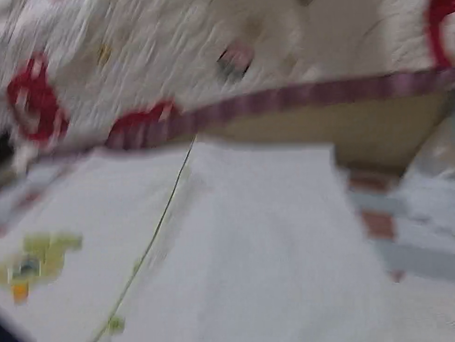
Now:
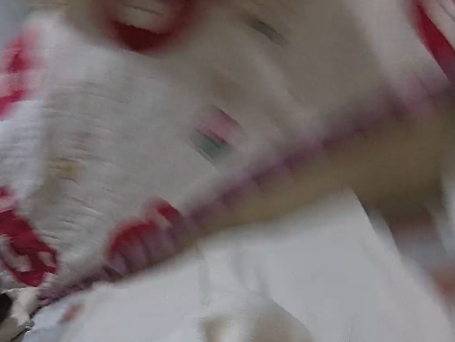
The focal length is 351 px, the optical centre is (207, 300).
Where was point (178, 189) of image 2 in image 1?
[188, 94]
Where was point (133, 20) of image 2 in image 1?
out of view
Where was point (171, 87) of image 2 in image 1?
[211, 14]
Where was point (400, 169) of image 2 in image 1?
[374, 136]
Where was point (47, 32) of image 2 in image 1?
out of view
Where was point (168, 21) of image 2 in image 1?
out of view
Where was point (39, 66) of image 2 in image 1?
out of view
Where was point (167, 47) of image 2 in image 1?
out of view
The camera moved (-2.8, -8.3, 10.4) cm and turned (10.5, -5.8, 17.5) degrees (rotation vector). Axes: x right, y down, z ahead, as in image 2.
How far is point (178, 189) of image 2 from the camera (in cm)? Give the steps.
In image 1: (188, 94)
Lens distortion: too large to triangulate
Depth by eye ≈ 56.1 cm
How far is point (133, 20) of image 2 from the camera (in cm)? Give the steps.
In image 1: out of view, so can't triangulate
Depth by eye ≈ 41.0 cm
